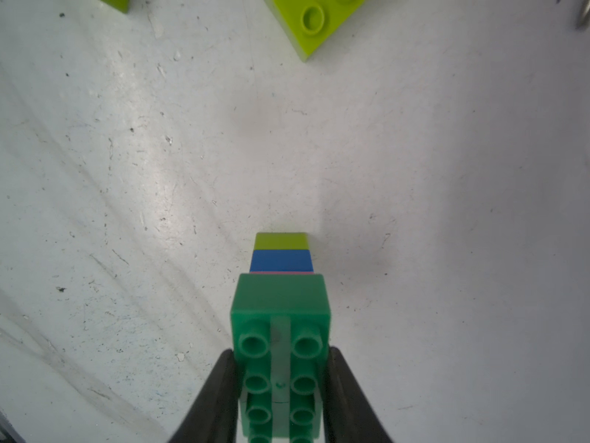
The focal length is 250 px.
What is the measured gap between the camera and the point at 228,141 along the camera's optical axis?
5.16 inches

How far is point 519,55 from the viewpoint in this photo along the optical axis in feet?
0.408

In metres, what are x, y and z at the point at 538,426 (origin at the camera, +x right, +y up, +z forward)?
(0.227, -0.179, 0.246)

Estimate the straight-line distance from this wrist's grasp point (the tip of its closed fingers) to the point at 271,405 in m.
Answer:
0.016

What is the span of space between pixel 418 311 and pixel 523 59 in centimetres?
14.6

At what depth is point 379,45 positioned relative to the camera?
11.9 cm

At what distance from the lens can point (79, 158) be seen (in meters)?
0.129

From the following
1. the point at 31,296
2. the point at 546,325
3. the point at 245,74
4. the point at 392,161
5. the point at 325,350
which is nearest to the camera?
the point at 325,350

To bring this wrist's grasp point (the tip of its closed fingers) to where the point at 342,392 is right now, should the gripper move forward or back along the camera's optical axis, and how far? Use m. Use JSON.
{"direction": "back", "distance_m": 0.024}

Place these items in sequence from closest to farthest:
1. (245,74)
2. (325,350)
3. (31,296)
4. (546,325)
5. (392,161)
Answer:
(325,350), (245,74), (392,161), (31,296), (546,325)

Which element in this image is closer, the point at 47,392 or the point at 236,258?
the point at 236,258

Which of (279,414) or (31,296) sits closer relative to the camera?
(279,414)

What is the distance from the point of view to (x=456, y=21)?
11.7 cm

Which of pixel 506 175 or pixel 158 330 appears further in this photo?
pixel 158 330

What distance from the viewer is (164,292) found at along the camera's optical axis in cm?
16.7

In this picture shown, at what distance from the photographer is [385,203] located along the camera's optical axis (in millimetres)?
150

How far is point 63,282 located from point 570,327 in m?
0.366

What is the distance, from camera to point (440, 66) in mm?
124

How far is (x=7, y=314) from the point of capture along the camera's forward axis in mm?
167

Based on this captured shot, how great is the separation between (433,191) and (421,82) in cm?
5.5

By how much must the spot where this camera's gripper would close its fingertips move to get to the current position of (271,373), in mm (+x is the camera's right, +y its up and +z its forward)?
(-3, -1, -5)

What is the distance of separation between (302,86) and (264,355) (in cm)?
11.4

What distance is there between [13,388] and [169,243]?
210 millimetres

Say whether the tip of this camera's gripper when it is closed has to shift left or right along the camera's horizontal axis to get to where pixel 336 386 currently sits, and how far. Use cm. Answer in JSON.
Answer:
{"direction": "right", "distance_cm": 1.8}

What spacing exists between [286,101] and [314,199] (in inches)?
2.04

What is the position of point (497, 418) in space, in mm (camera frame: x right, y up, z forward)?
(185, -169, 239)

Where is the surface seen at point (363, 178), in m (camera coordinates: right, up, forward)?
(0.038, 0.023, 0.143)
